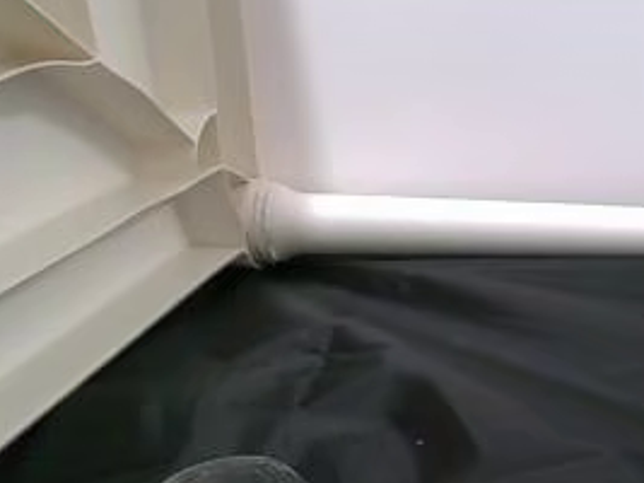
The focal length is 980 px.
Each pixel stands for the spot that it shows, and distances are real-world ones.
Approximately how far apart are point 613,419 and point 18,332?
0.731 feet

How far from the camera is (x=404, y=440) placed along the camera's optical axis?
335mm

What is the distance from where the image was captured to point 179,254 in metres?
0.499

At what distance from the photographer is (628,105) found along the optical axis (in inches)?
20.71

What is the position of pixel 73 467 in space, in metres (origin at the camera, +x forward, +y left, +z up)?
(0.313, 0.076, -0.070)

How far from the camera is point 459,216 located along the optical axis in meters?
0.548

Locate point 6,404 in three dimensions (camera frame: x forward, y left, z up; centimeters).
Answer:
(34.7, 10.5, -5.6)

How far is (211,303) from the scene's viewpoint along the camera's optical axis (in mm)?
490

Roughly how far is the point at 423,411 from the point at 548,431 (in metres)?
0.048

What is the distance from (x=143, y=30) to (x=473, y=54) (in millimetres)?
170

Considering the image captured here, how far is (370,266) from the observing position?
1.796ft

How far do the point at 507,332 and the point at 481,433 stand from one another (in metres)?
0.116

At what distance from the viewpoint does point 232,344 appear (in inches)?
17.04

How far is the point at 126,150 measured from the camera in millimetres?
468

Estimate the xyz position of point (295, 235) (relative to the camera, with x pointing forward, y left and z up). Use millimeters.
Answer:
(548, 13, 2)

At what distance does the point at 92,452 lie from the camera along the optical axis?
32.3 cm

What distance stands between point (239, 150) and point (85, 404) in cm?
21.2

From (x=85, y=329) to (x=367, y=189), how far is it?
0.205m
